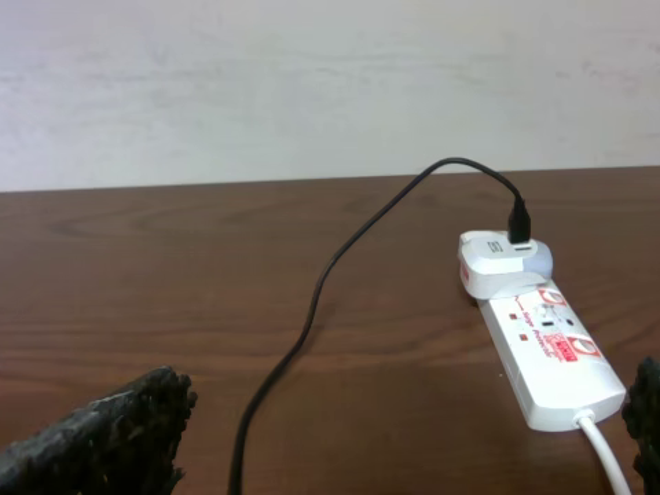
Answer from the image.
How far must I push the gripper forward so the fingertips line up with the socket at x=546, y=345 (centimeters)? Just the number.

17.8

Is the socket at x=546, y=345 leftward or rightward of the gripper?

right

